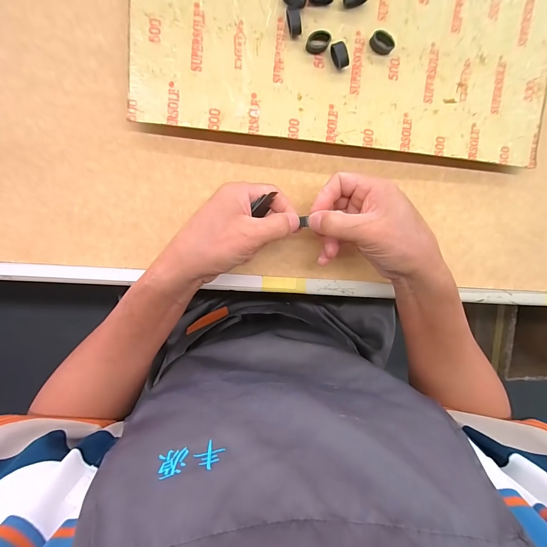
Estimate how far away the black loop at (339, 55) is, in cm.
27.2
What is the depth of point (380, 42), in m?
0.27
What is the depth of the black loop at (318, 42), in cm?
27.0
